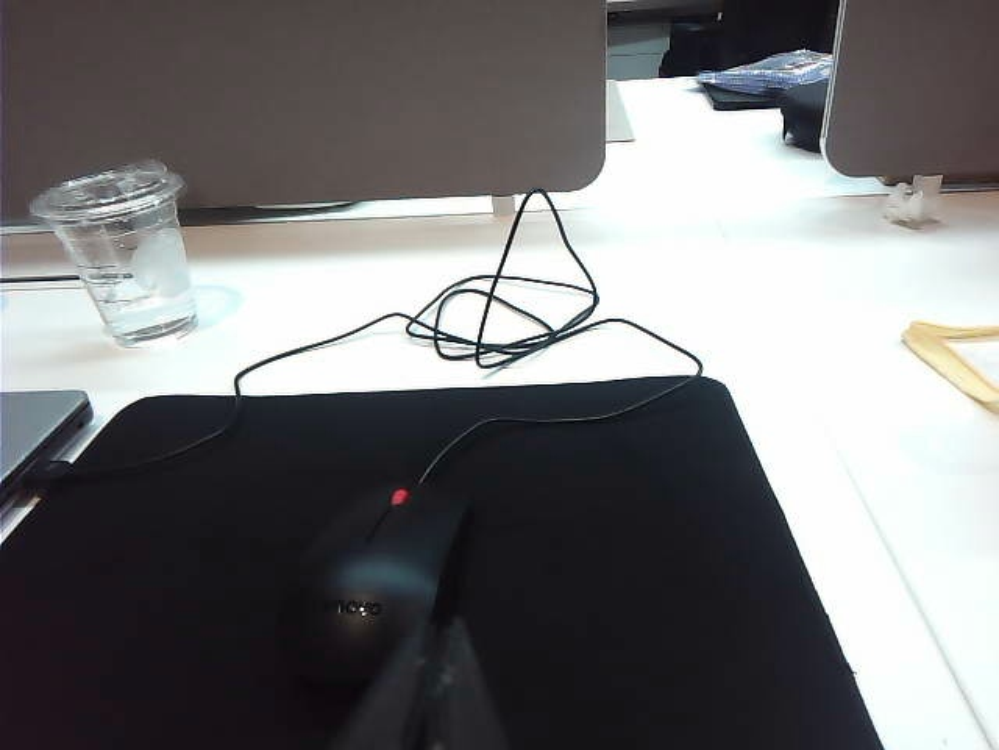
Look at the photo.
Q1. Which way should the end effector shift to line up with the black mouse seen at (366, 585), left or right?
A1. left

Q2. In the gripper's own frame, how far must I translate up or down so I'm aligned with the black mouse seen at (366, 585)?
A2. down: 12.0 cm

